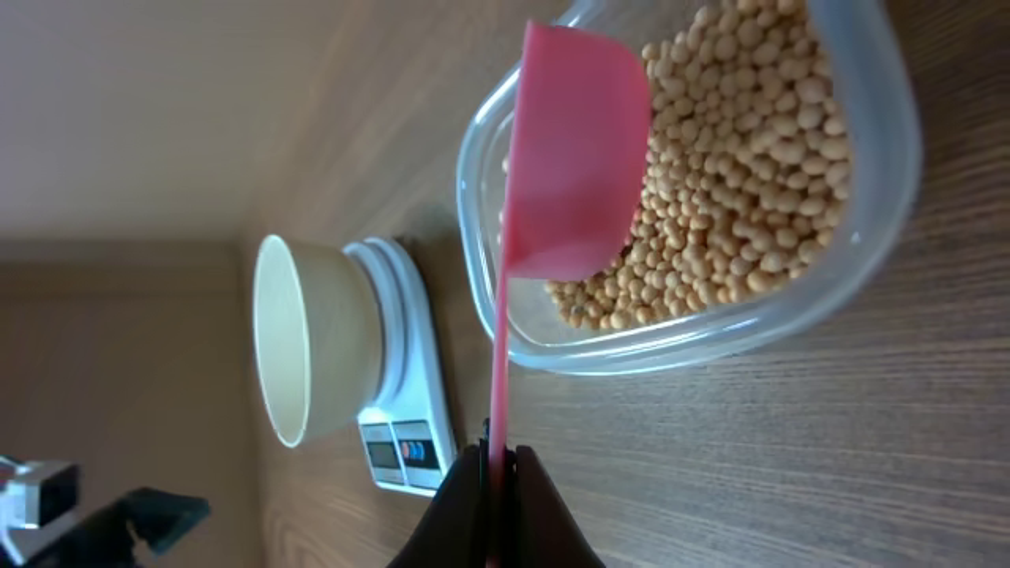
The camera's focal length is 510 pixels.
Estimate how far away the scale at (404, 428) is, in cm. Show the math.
True span ≈ 21.4 cm
Edges: (370, 238), (417, 494)
Span in the image = √((417 − 370)² + (494 − 238)²) = 260 px
Depth = focal length × true span ÷ span in the image = 510 × 21.4 ÷ 260 = 42.0 cm
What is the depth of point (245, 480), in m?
1.047
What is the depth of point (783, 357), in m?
0.193
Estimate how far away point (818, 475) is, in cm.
18.4
